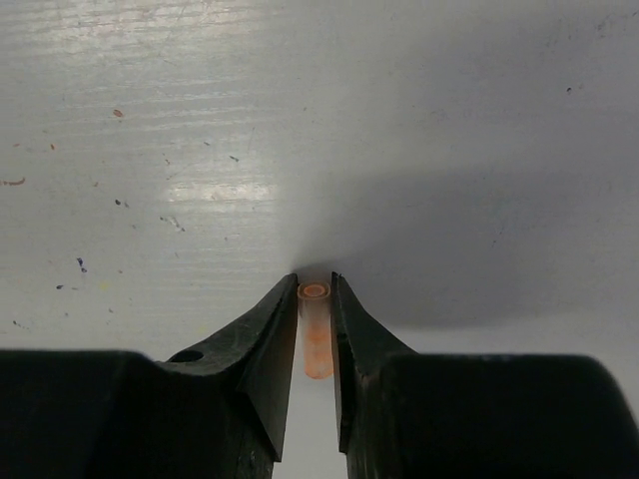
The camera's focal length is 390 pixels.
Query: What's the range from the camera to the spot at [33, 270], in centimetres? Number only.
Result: 15.4
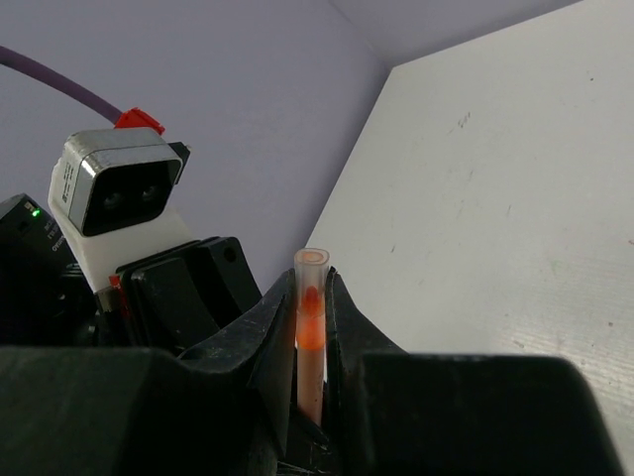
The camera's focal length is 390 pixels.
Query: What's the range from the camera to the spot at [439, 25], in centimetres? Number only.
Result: 67.1
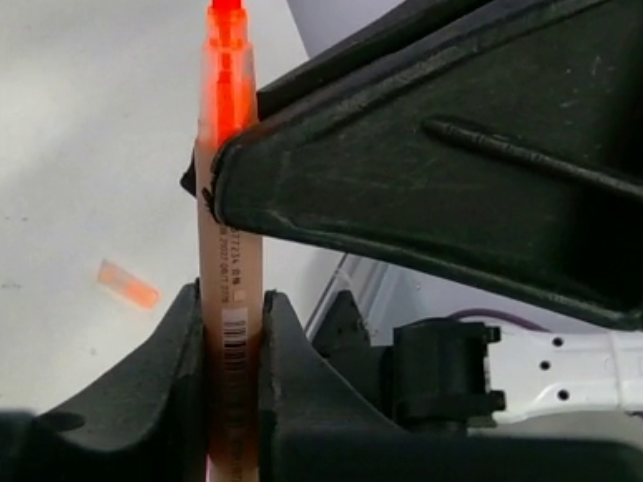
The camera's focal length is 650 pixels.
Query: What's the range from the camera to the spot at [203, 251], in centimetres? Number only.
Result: 10.8
